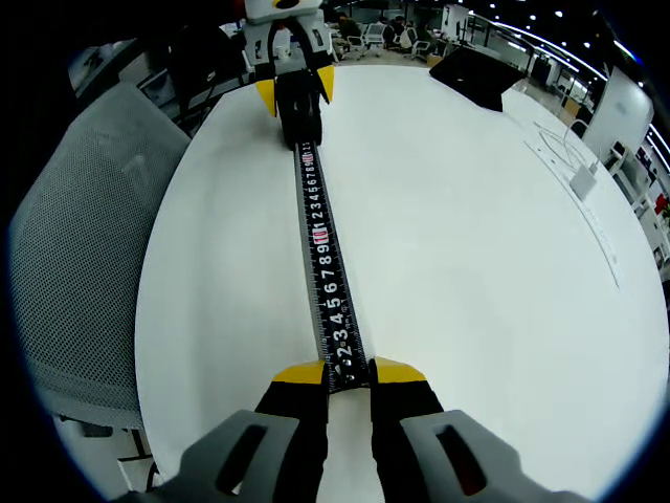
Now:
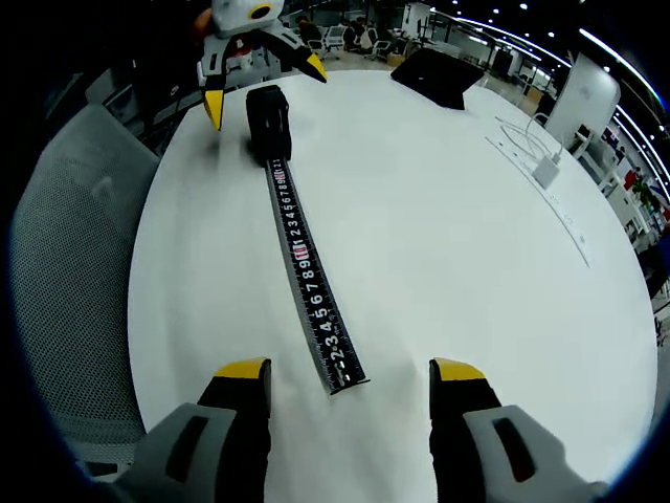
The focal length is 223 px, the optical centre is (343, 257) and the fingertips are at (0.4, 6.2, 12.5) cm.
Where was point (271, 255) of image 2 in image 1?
[289, 236]
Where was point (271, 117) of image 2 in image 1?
[300, 101]
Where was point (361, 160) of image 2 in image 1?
[395, 152]
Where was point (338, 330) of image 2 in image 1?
[349, 324]
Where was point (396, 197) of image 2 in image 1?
[427, 192]
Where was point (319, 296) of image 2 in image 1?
[334, 284]
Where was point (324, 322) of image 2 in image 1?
[335, 313]
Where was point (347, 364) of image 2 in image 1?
[354, 363]
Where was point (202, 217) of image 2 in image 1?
[226, 195]
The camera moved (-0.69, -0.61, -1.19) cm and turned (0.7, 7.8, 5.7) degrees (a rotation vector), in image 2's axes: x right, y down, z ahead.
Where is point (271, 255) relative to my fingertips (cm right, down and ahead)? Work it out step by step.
Match in image 1: (289, 236)
Lens distortion: too large to triangulate
Depth by eye: about 17.9 cm
Right of the camera: about -6.0 cm
Down from the camera: about -0.2 cm
Offset = (right, down, depth) - fingertips = (-6.0, -0.2, 17.9) - (0.4, 6.2, 12.5) = (-6.4, -6.4, 5.4) cm
Between the fingers? no
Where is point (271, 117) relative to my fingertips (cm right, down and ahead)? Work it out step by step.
Match in image 1: (300, 101)
Lens distortion: too large to triangulate
Depth by eye: about 19.1 cm
Right of the camera: about -7.5 cm
Down from the camera: about -14.5 cm
Offset = (right, down, depth) - fingertips = (-7.5, -14.5, 19.1) - (0.4, 6.2, 12.5) = (-7.9, -20.7, 6.6) cm
Between the fingers? no
